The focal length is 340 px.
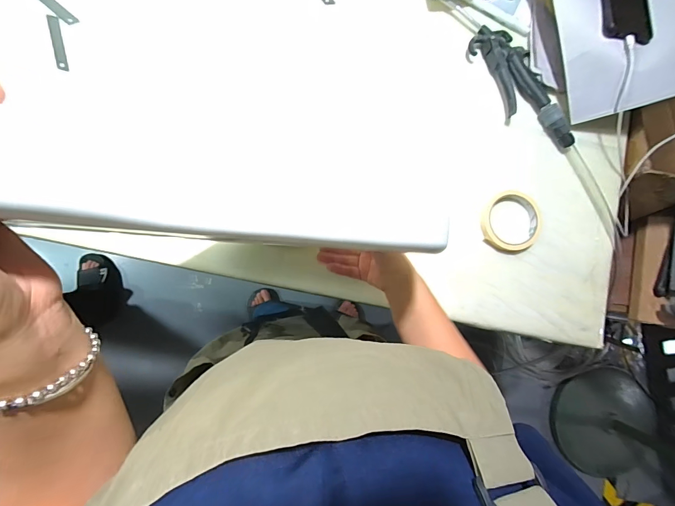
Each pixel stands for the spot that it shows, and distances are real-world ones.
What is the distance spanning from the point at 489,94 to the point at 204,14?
48.3 centimetres

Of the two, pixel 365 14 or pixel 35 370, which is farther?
pixel 365 14

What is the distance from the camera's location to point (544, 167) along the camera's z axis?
1.813ft

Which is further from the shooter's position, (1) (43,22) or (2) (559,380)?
(2) (559,380)

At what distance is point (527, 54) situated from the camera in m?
0.569

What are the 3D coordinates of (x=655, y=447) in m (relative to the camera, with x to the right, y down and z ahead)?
(1.003, 0.616, 1.069)

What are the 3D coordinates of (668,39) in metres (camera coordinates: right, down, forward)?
(0.483, -0.312, 0.496)

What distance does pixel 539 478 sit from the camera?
186 mm

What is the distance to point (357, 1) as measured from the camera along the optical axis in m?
0.550

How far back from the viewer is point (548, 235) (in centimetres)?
54.8

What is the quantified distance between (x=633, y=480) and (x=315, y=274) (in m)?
1.498

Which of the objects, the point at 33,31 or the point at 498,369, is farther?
the point at 498,369

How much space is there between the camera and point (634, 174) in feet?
1.865

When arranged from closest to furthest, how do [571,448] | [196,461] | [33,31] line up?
[196,461], [33,31], [571,448]

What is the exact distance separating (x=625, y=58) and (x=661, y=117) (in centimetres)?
28.9

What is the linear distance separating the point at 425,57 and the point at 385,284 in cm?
39.5

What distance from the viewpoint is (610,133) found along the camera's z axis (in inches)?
21.50

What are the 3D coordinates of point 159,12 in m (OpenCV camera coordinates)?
(-0.282, -0.381, 0.538)

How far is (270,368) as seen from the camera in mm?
241

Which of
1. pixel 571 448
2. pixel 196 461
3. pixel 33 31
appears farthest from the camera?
pixel 571 448

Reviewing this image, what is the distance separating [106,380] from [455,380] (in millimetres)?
229

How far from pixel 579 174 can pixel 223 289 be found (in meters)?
1.068

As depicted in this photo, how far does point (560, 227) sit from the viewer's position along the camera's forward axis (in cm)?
55.0
